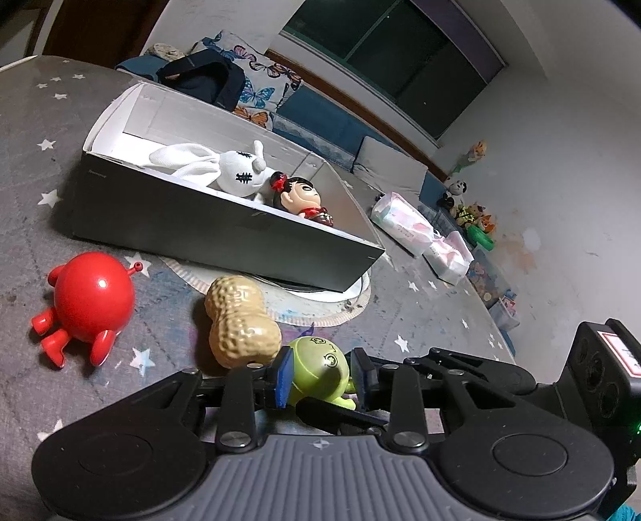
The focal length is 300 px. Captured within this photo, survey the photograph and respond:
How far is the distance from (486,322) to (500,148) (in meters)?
2.404

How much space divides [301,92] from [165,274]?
183.8cm

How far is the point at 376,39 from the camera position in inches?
77.98

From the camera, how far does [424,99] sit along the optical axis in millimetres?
2483

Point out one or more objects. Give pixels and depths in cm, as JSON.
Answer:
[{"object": "red round toy", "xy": [90, 305], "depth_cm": 11.0}, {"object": "grey box", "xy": [224, 237], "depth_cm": 21.2}, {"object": "green round toy", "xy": [319, 371], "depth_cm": 16.1}, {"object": "doll", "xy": [305, 200], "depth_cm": 31.5}, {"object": "peanut toy", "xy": [240, 321], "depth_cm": 16.8}, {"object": "white plush rabbit", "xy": [228, 168], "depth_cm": 27.9}]

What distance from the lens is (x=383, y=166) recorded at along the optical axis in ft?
6.509

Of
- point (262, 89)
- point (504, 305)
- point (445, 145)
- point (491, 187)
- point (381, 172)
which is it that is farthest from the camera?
point (445, 145)

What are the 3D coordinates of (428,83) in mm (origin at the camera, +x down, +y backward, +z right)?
(-1986, -2352, 1057)

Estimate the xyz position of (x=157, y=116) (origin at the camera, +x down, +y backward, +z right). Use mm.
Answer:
(-190, -263, -189)

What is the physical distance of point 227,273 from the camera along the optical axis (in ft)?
0.794

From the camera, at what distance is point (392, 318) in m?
0.353

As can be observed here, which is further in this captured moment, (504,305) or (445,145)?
(445,145)

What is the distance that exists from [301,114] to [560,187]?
2013mm

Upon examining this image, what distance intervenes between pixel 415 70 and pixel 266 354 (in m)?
3.091

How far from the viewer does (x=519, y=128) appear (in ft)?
6.646

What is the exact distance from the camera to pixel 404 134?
258.2cm

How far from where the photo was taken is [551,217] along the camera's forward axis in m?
1.725

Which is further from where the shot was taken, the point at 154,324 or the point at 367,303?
the point at 367,303
